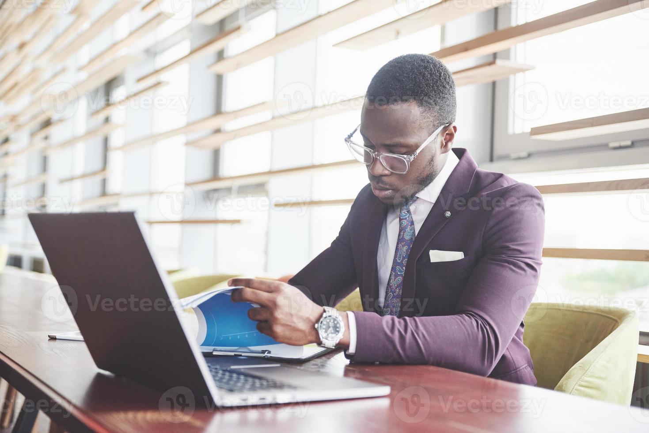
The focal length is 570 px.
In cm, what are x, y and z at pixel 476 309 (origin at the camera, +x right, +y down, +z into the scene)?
(29, 18, 111)

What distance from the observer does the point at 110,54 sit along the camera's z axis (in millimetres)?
3844

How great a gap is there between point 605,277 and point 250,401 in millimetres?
1842

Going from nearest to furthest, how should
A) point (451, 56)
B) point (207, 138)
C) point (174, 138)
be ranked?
point (451, 56) → point (207, 138) → point (174, 138)

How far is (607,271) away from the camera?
214 cm

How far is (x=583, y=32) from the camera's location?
2.25 m

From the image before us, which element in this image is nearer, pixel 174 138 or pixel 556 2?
pixel 556 2

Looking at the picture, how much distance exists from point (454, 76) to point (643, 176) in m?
0.74

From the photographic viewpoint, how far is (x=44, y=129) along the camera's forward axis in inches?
227

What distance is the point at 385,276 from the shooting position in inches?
58.4

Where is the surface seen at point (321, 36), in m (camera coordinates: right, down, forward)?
(-0.02, -1.11, 3.54)

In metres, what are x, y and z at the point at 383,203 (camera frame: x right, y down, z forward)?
(0.16, -0.04, 1.51)

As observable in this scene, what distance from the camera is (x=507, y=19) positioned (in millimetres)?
2441

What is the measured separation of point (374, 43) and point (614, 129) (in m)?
0.92

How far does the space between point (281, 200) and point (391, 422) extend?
2.86 meters

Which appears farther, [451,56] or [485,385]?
[451,56]

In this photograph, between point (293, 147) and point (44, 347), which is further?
point (293, 147)

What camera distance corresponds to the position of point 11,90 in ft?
18.6

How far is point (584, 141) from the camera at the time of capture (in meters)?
2.08

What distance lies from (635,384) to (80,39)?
12.2 ft

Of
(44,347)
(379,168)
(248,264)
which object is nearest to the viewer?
(44,347)

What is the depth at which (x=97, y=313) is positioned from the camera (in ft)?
2.83

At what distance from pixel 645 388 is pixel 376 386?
1.21 metres
